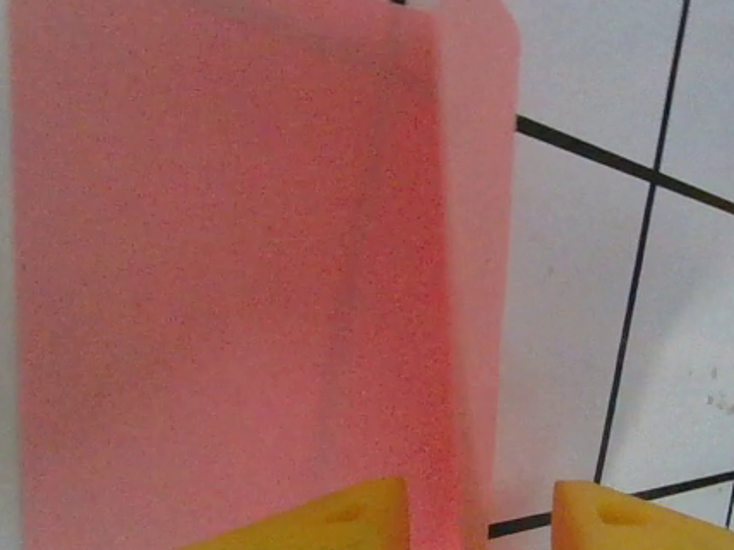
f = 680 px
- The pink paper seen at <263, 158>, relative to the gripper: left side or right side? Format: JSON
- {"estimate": "left"}
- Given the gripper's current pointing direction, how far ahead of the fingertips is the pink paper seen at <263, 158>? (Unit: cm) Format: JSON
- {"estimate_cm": 4.3}
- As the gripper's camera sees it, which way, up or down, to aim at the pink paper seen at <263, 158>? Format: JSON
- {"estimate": "up"}
